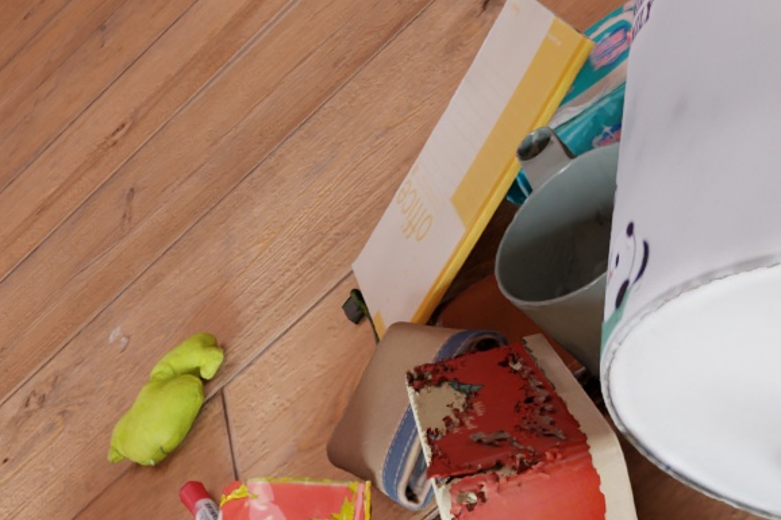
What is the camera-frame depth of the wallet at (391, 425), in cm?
61.2
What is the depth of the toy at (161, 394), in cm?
83.9
